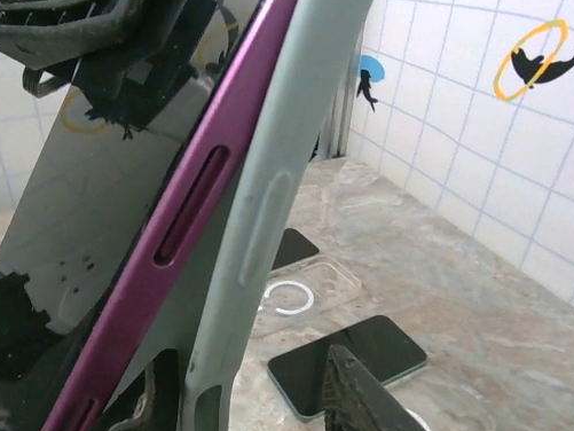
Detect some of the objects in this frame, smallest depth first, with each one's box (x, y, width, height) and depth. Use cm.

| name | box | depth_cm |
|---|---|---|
| black smartphone | [268, 315, 159, 106] | 44.0 |
| clear phone case | [251, 254, 110, 84] | 51.8 |
| black smartphone | [272, 228, 48, 43] | 57.8 |

